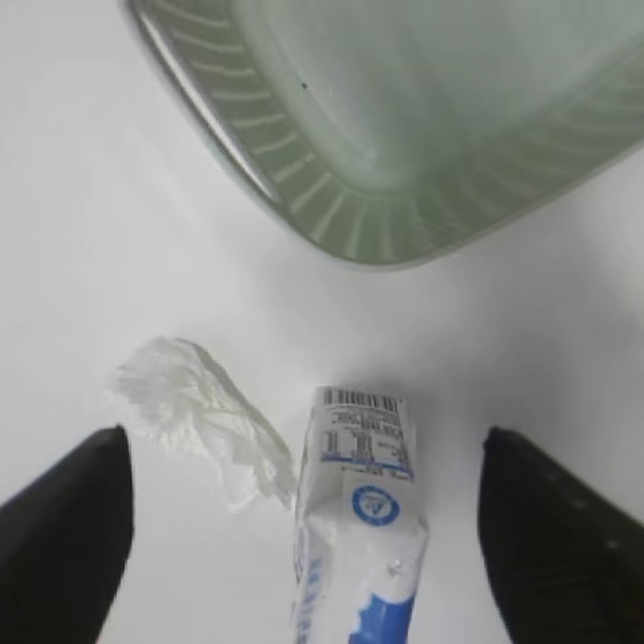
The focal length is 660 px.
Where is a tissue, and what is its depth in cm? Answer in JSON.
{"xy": [183, 401], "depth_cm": 27.6}
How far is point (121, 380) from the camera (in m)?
0.272
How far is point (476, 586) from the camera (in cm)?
30.8
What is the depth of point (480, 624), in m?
0.312
